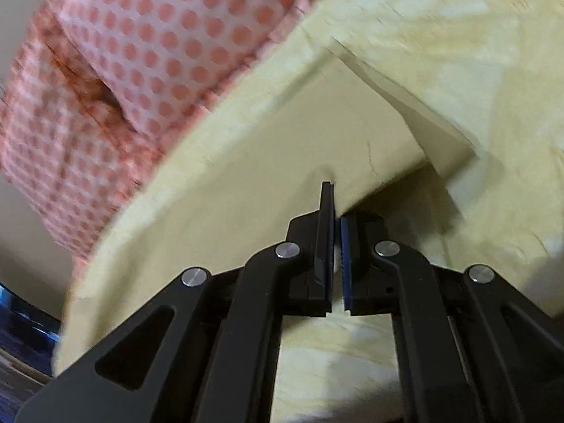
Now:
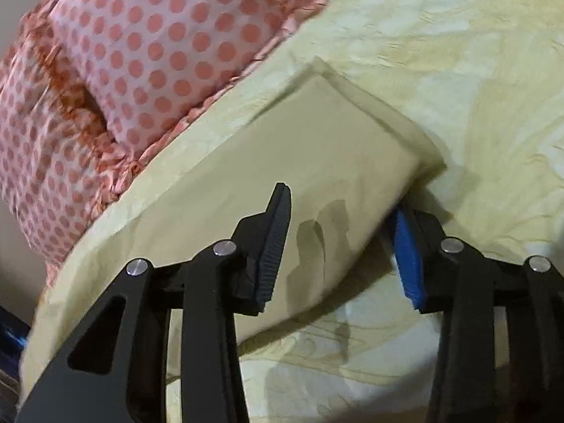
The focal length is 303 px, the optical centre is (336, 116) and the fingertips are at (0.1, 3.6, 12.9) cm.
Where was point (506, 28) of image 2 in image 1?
[525, 13]
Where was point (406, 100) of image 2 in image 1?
[428, 88]
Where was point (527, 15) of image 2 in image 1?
out of view
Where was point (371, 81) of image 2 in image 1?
[392, 66]
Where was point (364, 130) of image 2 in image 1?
[389, 119]
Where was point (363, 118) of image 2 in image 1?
[387, 106]
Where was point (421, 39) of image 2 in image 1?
[439, 22]
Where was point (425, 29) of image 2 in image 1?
[443, 10]
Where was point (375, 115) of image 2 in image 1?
[400, 104]
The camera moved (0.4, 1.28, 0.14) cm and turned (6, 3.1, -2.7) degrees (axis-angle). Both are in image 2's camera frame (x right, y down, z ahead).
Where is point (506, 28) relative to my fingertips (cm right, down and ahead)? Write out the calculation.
Match in image 1: (525, 13)
Lens distortion: too large to triangulate
Depth by eye ≈ 15.6 cm
Right of the camera ≈ 10.3 cm
Down from the camera ≈ -5.3 cm
From the fingertips = (right, down, depth) - fingertips = (10.3, -5.3, 15.6) - (0.1, 3.6, 12.9) = (10.2, -8.9, 2.7) cm
If I closed now, would that point be between the fingertips? no
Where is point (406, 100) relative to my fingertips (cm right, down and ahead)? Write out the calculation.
Match in image 1: (428, 88)
Lens distortion: small
Corrected for the turn = (428, 88) rotated by (-6, -3.1, 2.7) degrees = (411, 124)
Disparity in y = 124 - 100 = 24 px
Pixels from centre = 124 - 116 = 8 px
Depth = (focal length × move down - pixels from centre × move ahead) / disparity = (303 × 1.28 - 8 × 0.14) / 24 = (387.84 - 1.12) / 24 = 386.72 / 24 = 16.1 cm
Right of the camera = (x - centre x) × depth / focal length = (406 - 336) × 16.1 / 303 = 3.7 cm
Down from the camera = (y - centre y) × depth / focal length = (100 - 116) × 16.1 / 303 = -0.9 cm
From the fingertips = (right, down, depth) - fingertips = (3.7, -0.9, 16.1) - (0.1, 3.6, 12.9) = (3.6, -4.5, 3.2) cm
If I closed now, would that point be between the fingertips? no
